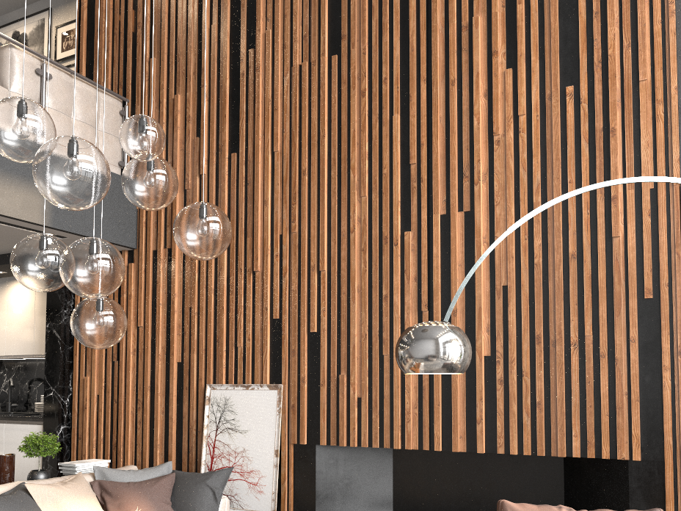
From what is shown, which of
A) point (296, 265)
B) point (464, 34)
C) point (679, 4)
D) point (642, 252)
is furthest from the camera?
point (296, 265)

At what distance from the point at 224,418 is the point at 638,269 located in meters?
3.17

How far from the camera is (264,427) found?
188 inches

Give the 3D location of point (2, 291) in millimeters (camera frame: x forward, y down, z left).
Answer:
(6666, 379, 3460)

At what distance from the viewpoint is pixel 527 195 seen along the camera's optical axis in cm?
423

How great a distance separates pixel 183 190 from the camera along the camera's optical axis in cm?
564

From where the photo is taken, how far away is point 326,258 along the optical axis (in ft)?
15.9

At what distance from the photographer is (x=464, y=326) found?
4.26 meters

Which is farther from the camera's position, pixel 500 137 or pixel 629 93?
pixel 500 137

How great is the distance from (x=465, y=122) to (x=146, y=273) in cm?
297

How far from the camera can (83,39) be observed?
21.3ft

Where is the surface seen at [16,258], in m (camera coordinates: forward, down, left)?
(2.58, 0.01, 1.28)

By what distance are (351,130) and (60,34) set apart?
4301 mm

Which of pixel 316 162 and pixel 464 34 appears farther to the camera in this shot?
pixel 316 162

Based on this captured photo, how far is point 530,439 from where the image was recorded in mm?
3901

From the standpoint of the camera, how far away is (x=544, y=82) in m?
4.33

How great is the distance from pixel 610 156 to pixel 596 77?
0.53 meters

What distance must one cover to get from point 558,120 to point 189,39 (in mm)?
3275

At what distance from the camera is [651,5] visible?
13.5 feet

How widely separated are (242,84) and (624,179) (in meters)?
3.54

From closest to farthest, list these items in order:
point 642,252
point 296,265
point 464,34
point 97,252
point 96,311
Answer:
point 97,252
point 96,311
point 642,252
point 464,34
point 296,265

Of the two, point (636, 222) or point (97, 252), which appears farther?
point (636, 222)

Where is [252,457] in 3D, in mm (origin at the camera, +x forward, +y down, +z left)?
(4758, 1530, 673)
